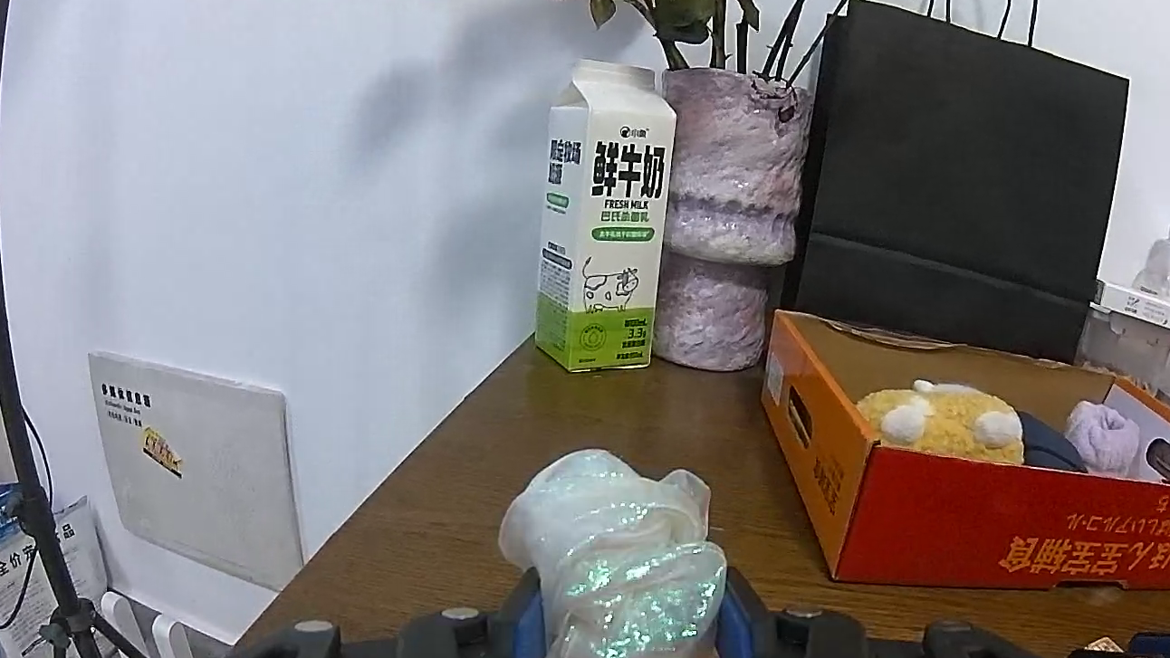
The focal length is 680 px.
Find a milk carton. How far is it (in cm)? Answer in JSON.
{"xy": [607, 223], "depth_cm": 47.1}
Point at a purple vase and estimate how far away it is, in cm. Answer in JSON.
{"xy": [733, 223], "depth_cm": 49.1}
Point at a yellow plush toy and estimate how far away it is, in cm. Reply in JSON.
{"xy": [946, 422], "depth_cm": 31.8}
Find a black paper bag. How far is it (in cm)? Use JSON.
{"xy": [964, 195], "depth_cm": 46.7}
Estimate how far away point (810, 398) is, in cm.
36.0
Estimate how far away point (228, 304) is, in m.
0.74
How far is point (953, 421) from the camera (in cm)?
31.8
